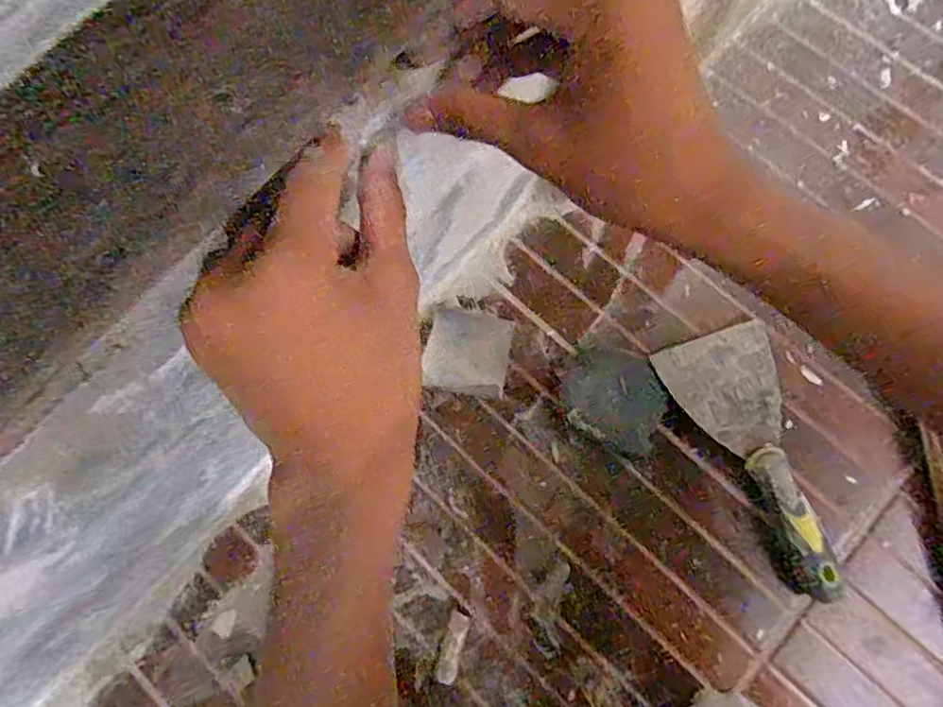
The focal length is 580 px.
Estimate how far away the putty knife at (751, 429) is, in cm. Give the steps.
Opposite edges: (731, 325), (825, 602)
Physical size parallel to the image plane ≈ 21.5 cm
Size in pixels = sqrt((825 - 731)^2 + (602 - 325)^2) = 293 px
Depth = focal length * physical size / size in pixels = 580 * 21.5 / 293 = 42.6 cm
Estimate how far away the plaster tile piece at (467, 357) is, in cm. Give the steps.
Opposite edges: (424, 347), (509, 363)
Physical size parallel to the image plane ≈ 6.8 cm
Size in pixels = sqrt((509 - 424)^2 + (363 - 347)^2) = 86 px
Depth = focal length * physical size / size in pixels = 580 * 6.8 / 86 = 45.9 cm
